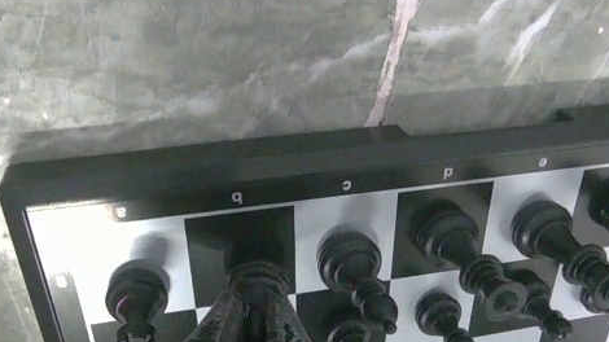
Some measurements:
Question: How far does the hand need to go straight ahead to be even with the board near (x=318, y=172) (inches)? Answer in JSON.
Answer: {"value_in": 1.3}

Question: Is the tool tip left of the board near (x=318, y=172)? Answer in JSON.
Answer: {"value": true}

